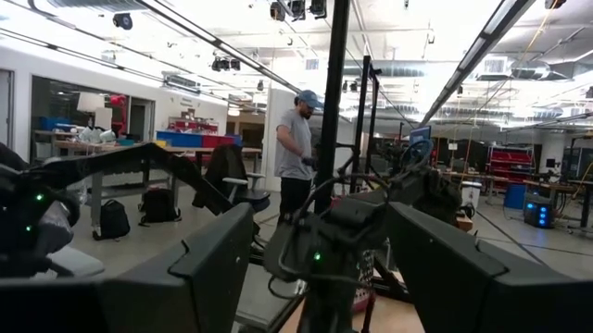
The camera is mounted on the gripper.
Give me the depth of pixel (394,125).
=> Roughly 5.48 m from the viewpoint.
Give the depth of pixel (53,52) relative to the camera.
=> Depth: 4.71 m.
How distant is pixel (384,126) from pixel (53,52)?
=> I'd say 5.62 m.
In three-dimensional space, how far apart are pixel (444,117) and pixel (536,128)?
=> Estimated: 1.60 m.
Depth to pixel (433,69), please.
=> Approximately 5.08 m.
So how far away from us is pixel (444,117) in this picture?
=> I'd say 5.40 m.
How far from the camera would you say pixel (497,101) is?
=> Its depth is about 5.21 m.
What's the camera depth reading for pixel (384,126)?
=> Its depth is about 5.49 m.
